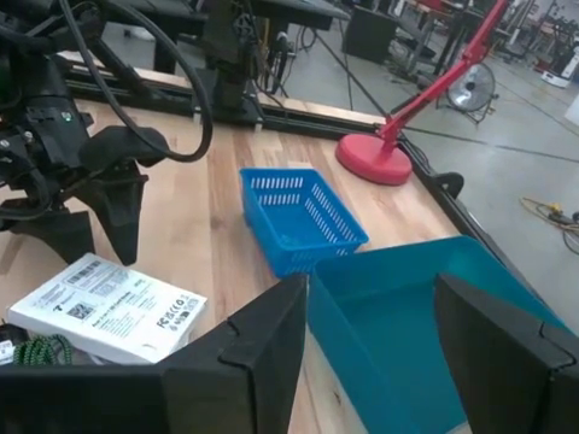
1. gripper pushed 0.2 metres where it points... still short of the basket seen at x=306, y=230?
yes
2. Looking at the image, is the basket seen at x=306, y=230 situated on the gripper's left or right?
left
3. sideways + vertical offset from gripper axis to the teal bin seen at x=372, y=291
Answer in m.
right: 0.033, down: 0.188
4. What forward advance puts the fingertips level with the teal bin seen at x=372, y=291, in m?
0.311
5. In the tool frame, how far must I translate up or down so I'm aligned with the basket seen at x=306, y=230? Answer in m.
down: 0.146
